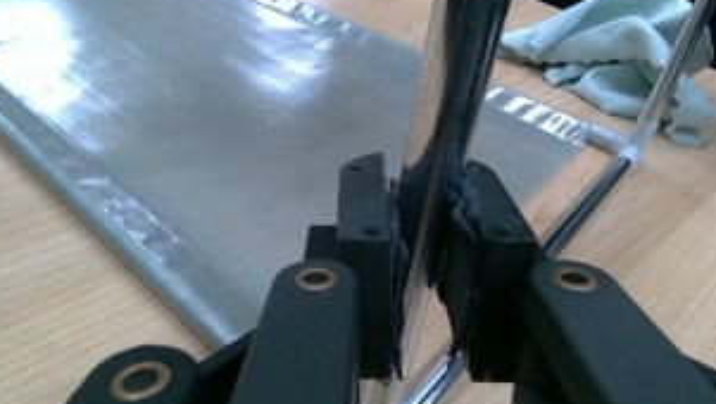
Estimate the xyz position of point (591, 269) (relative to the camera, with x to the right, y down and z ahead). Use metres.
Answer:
(0.034, 0.010, 0.075)

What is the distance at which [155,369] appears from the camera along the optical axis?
61mm

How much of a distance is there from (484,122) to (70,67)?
260 millimetres

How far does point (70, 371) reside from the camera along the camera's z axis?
0.538 feet

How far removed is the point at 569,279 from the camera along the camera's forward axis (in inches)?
2.95

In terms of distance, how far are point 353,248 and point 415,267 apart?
0.02 meters

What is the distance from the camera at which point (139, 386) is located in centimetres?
6.1

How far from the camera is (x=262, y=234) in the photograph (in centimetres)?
22.4

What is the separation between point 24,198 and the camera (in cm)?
22.2

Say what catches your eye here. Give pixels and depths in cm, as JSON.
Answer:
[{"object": "upright corner post", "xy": [465, 86], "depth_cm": 7.8}]

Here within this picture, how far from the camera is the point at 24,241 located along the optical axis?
8.02 inches

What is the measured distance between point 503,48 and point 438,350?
1.016 feet

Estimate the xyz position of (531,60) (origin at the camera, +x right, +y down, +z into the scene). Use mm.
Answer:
(141, -115, 415)

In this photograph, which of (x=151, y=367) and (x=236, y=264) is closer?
(x=151, y=367)

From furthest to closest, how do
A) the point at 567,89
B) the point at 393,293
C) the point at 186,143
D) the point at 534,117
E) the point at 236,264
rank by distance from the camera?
the point at 567,89 → the point at 534,117 → the point at 186,143 → the point at 236,264 → the point at 393,293

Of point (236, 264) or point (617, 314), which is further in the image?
point (236, 264)

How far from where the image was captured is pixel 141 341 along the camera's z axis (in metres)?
0.17
